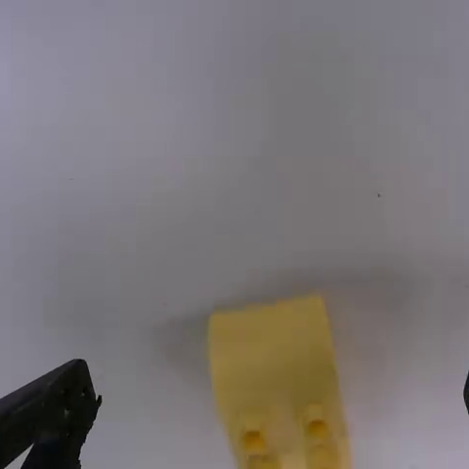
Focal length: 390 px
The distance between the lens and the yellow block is nine centimetres.
